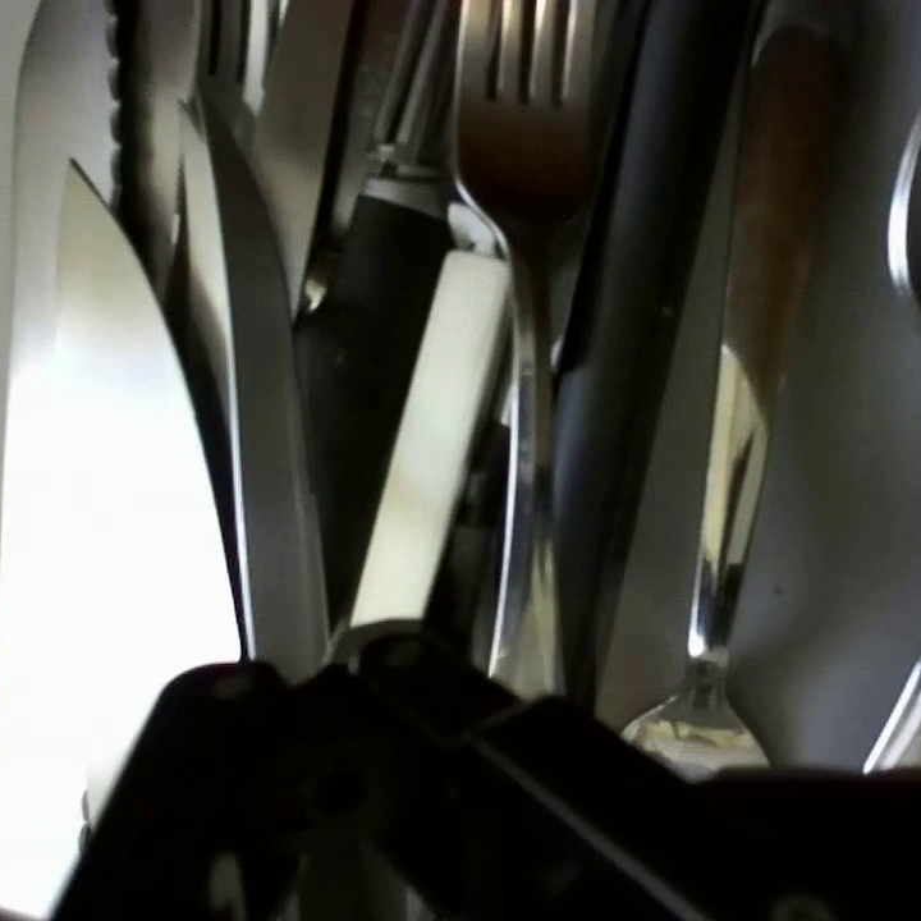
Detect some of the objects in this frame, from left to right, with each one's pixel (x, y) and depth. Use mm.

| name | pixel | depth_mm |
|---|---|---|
| serrated knife | [68, 102] | 178 |
| silver table knife | [238, 289] | 170 |
| silver table knife | [293, 129] | 185 |
| silver fork | [525, 151] | 173 |
| silver spoon | [795, 77] | 187 |

